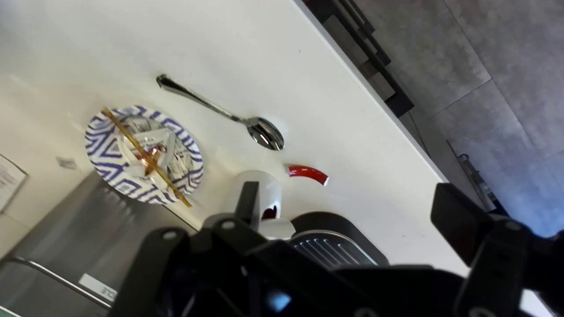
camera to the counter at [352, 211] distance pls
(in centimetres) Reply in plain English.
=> Estimated at 47.0 cm.
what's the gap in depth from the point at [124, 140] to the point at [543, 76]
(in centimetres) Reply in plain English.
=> Around 71.7 cm, I think.
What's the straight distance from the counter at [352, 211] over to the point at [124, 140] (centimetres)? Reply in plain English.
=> Somewhere around 32.5 cm.
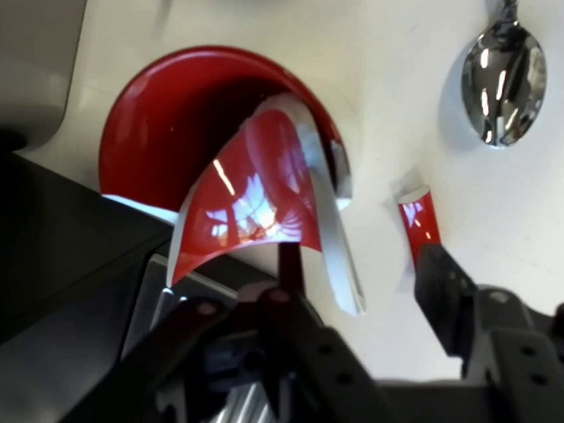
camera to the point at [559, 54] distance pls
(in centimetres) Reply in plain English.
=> Estimated at 22.1 cm.
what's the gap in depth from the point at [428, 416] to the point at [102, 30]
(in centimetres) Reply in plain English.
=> Around 19.5 cm, I think.
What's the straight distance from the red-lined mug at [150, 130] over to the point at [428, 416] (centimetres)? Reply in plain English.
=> Somewhere around 13.9 cm.
